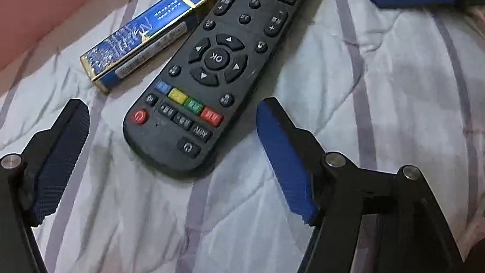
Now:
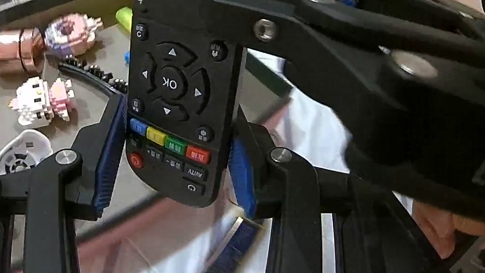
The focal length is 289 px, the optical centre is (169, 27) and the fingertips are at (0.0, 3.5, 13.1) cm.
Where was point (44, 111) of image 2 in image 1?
out of view
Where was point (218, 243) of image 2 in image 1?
[132, 16]
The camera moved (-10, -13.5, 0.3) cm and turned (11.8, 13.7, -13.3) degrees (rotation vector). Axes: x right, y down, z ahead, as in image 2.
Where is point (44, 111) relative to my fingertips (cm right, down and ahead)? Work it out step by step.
In image 1: out of view, so can't triangulate
Depth by eye ≈ 21.2 cm
Right of the camera ≈ -10.2 cm
Down from the camera ≈ 6.8 cm
Offset = (right, down, depth) - fingertips = (-10.2, 6.8, 21.2) - (0.0, 3.5, 13.1) = (-10.2, 3.3, 8.1) cm
If I closed now, would that point be between the fingertips? no
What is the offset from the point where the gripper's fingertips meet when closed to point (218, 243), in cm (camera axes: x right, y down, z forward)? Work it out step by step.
In image 1: (132, 16)
Lens distortion: too large to triangulate
Depth by eye ≈ 16.1 cm
Right of the camera ≈ 3.4 cm
Down from the camera ≈ 15.4 cm
Offset = (right, down, depth) - fingertips = (3.4, 15.4, 16.1) - (0.0, 3.5, 13.1) = (3.4, 11.9, 3.0) cm
If I closed now, would that point be between the fingertips? no
